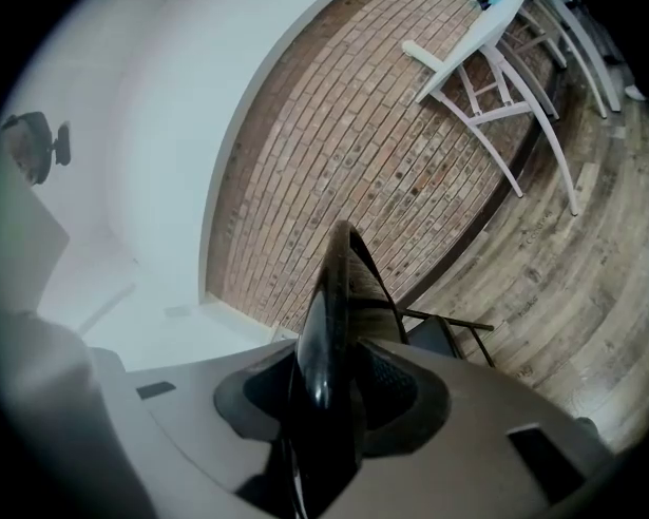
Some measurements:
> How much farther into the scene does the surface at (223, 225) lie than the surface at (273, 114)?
roughly 31.4 cm
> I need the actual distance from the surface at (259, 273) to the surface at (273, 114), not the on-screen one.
roughly 92.8 cm
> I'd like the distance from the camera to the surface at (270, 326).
roughly 129.1 cm
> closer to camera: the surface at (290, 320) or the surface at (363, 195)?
the surface at (363, 195)
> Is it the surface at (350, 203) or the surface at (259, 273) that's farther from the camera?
the surface at (259, 273)
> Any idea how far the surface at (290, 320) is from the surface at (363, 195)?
roughly 102.7 cm
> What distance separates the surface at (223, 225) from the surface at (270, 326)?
roughly 89.6 cm
